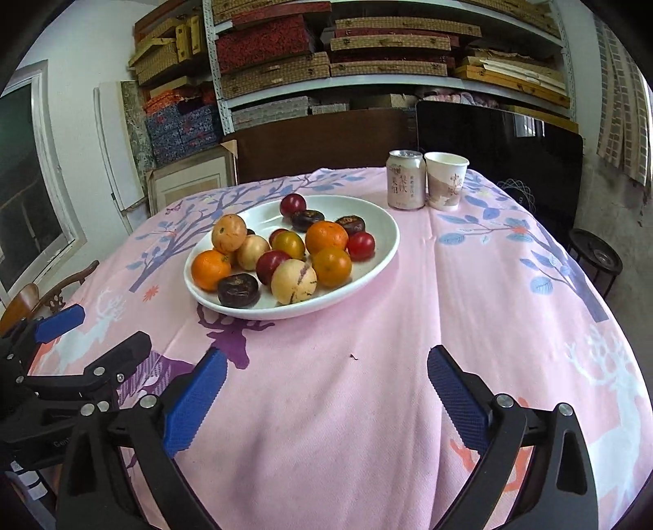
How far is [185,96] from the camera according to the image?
42.50 inches

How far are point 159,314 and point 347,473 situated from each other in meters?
0.267

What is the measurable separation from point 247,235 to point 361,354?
18.3cm

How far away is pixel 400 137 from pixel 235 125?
82.3 cm

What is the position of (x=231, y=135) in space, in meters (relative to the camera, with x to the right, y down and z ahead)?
(-0.488, -0.723, 1.057)

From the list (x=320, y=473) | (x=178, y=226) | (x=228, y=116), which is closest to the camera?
(x=320, y=473)

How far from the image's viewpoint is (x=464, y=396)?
0.241 feet

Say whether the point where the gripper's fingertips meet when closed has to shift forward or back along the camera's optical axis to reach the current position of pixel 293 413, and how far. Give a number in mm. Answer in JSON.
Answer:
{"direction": "forward", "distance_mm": 29}

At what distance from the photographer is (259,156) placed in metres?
1.098

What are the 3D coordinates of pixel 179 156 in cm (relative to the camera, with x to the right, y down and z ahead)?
(-90.5, -74.2, 120.2)

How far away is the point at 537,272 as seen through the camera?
21.0 cm

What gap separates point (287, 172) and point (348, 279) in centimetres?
104.2

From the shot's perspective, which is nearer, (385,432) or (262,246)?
(385,432)

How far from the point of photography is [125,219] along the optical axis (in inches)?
43.09

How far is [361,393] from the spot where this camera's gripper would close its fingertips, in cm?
6.1

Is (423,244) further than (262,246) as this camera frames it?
Yes

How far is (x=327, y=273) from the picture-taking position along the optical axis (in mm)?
226

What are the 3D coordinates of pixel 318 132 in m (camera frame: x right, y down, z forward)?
(-0.046, -0.666, 1.012)

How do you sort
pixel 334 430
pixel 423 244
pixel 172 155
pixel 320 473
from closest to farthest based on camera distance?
1. pixel 320 473
2. pixel 334 430
3. pixel 423 244
4. pixel 172 155

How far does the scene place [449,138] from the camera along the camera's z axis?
846mm

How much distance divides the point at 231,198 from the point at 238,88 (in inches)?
33.23

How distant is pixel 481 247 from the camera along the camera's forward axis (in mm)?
267

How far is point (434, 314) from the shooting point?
208 mm

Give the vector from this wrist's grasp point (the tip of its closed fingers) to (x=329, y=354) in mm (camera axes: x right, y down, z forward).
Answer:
(0, 25, 66)

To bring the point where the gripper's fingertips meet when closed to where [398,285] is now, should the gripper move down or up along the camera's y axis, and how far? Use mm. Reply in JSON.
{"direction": "up", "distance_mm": 30}

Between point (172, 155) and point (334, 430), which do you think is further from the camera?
point (172, 155)

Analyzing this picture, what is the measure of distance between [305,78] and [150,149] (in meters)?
1.097
